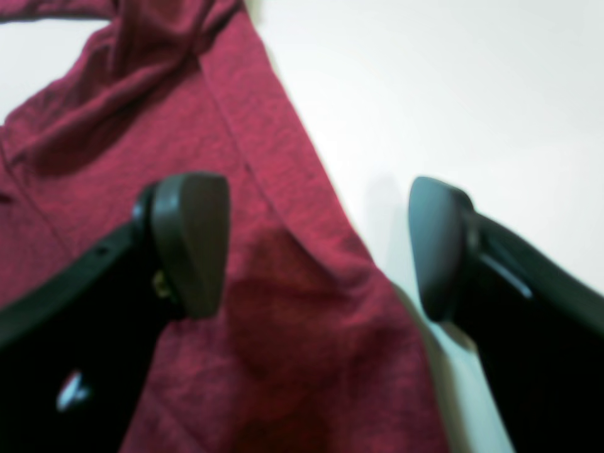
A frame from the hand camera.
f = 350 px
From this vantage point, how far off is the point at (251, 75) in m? 0.153 m.
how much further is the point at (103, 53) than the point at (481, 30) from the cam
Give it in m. 0.024 m.
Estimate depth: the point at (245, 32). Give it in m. 0.160 m.
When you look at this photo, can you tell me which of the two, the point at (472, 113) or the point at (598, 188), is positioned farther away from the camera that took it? The point at (472, 113).
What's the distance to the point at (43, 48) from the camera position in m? 0.198 m.
